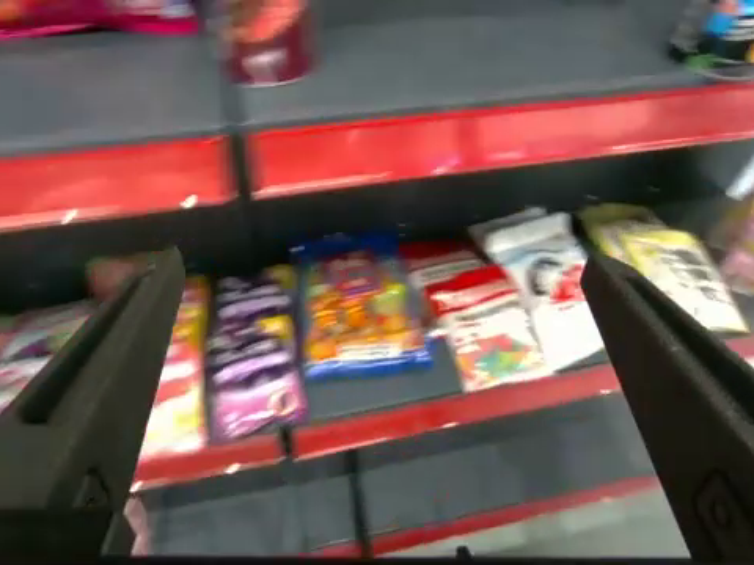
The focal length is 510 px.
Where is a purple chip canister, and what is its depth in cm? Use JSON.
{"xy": [266, 38], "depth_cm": 32.6}
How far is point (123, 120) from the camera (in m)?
0.312
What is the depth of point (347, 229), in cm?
79.8
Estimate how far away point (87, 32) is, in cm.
41.1
